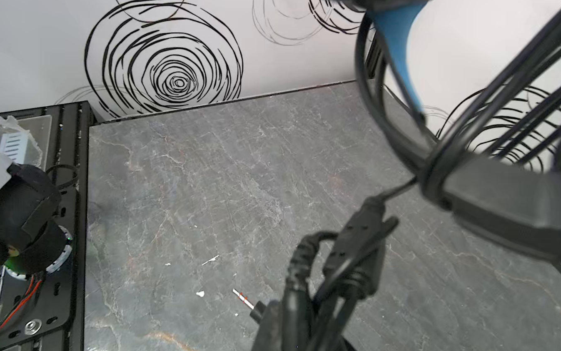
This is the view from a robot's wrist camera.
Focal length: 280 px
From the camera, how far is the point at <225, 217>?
47.4 centimeters or so.
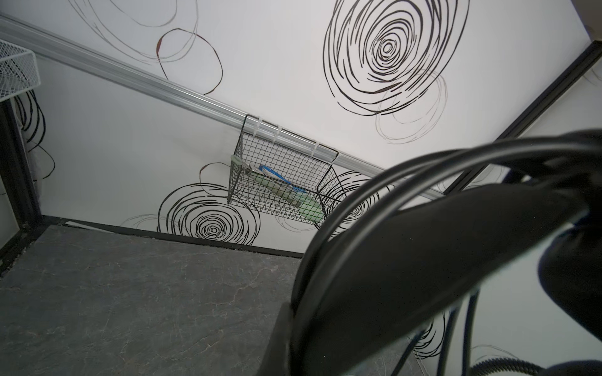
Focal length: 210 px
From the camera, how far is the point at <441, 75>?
53.1 centimeters or so.
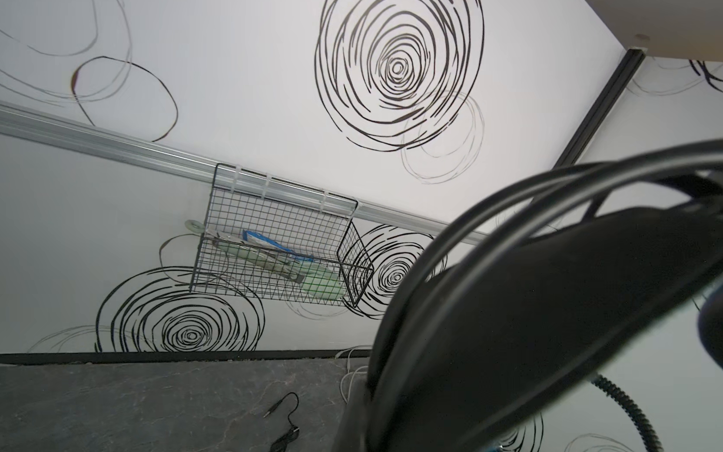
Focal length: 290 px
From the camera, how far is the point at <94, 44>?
40.9 centimeters or so.
